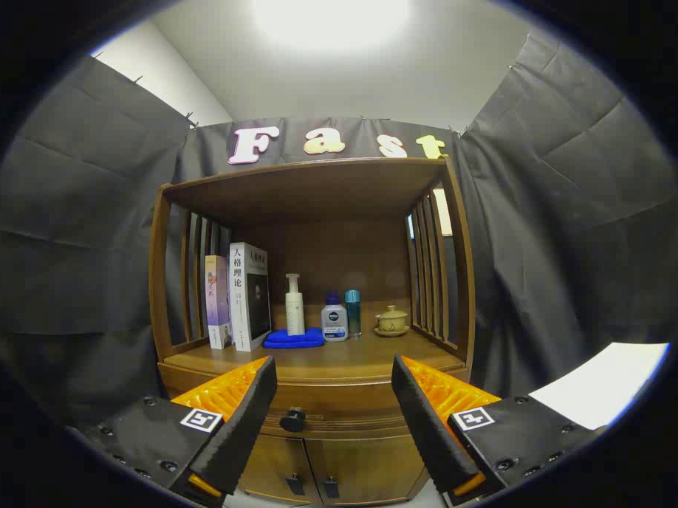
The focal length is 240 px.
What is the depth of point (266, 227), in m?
0.61
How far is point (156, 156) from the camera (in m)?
0.85
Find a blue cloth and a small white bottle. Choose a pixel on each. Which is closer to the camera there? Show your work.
Blue cloth: pixel (278, 340), depth ≈ 42.3 cm
Small white bottle: pixel (294, 297), depth ≈ 47.0 cm
Comparison: 42.3 < 47.0
Closer: blue cloth
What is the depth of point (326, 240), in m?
0.60
